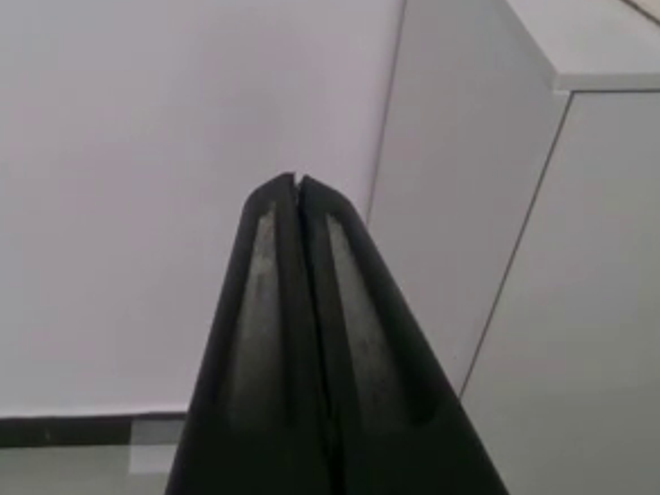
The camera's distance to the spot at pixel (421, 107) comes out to 626 mm.
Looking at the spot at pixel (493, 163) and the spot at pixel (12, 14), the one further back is the spot at pixel (12, 14).
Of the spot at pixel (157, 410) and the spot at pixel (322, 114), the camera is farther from the spot at pixel (157, 410).
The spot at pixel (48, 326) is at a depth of 884 mm.
